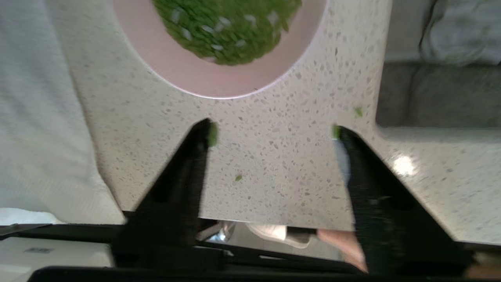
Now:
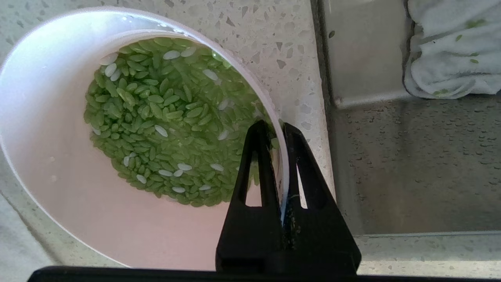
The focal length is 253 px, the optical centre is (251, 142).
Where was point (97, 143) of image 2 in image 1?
out of view
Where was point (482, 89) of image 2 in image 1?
[488, 56]
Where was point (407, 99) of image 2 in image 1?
[422, 60]
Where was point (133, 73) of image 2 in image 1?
out of view
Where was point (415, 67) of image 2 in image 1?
[434, 31]
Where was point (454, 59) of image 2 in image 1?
[469, 27]
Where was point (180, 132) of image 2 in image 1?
out of view
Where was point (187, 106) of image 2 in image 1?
out of view
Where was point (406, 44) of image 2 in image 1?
[430, 9]
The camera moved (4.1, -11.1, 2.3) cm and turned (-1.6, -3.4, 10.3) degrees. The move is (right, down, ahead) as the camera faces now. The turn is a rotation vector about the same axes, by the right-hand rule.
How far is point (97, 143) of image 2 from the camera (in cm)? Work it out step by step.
Match in image 1: out of view, so can't triangulate
Depth ≈ 16.3 cm
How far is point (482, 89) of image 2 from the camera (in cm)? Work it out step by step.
Match in image 1: (488, 56)
Lens distortion: small
Without the rotation = (488, 56) rotated by (1.6, 3.4, -10.3) degrees = (499, -3)
Shift in y = -3 - 89 = -92 px
Pixels from centre = -3 - 142 = -145 px
Depth = (focal length * move down - pixels from centre * move ahead) / shift = (253 * (-11.1) - (-145) * 2.3) / (-92) = (-2808.3 - (-333.5)) / (-92) = -2474.8 / (-92) = 26.9 cm
